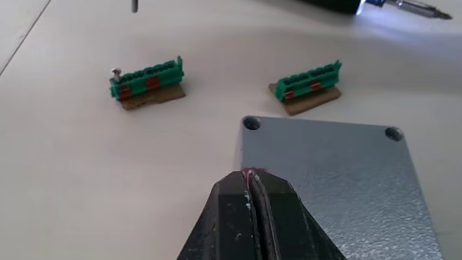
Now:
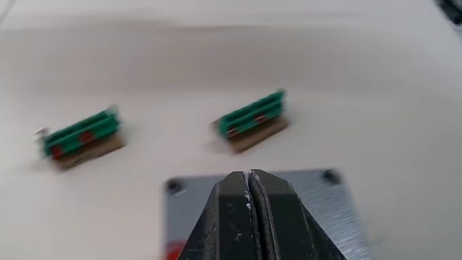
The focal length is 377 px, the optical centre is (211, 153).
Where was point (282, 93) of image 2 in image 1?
[338, 65]
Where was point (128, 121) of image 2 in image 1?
[190, 74]
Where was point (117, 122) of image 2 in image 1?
[183, 73]
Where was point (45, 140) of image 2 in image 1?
[115, 80]
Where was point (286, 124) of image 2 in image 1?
[339, 95]
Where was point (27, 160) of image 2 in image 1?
[96, 97]
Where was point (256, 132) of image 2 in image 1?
[310, 98]
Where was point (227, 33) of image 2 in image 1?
[287, 6]
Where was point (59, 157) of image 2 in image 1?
[126, 98]
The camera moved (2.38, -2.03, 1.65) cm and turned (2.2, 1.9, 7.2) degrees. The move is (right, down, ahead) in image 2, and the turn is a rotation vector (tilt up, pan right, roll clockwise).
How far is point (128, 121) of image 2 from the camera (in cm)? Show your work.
Match in image 1: (190, 74)
Lens distortion: small
Corrected for the turn = (190, 74) rotated by (-2.2, -1.9, -7.2) degrees = (169, 93)
Disparity in x = 169 − 128 = 41 px
Pixels from centre = 169 − 211 = -42 px
Depth = (focal length × move right − pixels from centre × move ahead) / disparity = (377 × 2.38 − (-42) × 1.65) / 41 = (897.26 − (-69.3)) / 41 = 966.56 / 41 = 23.6 cm
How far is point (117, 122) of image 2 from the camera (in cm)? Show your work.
Match in image 1: (183, 73)
Lens distortion: small
Corrected for the turn = (183, 73) rotated by (-2.2, -1.9, -7.2) degrees = (162, 93)
Disparity in x = 162 − 117 = 45 px
Pixels from centre = 162 − 211 = -49 px
Depth = (focal length × move right − pixels from centre × move ahead) / disparity = (377 × 2.38 − (-49) × 1.65) / 45 = (897.26 − (-80.85)) / 45 = 978.11 / 45 = 21.7 cm
